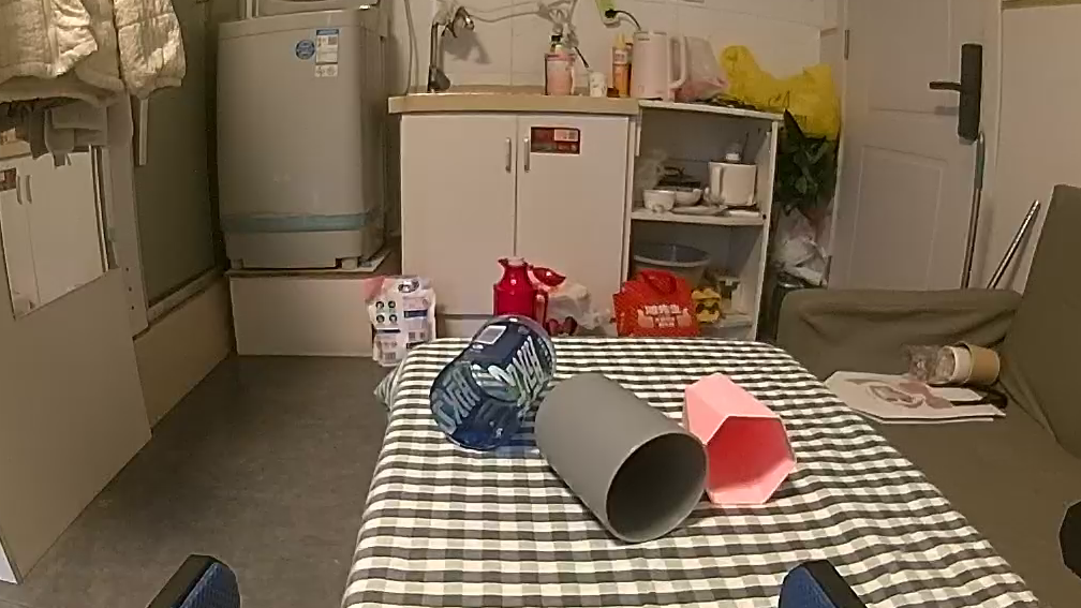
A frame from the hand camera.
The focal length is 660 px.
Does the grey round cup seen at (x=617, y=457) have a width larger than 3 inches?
No
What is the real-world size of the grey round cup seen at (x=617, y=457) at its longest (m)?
0.115 metres
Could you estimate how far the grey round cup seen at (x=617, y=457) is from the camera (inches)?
13.5 inches
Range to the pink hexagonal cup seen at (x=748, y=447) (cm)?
39.6 centimetres
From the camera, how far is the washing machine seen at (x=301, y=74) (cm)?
169.9 centimetres
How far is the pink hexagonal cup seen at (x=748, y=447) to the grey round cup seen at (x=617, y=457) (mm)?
109 millimetres
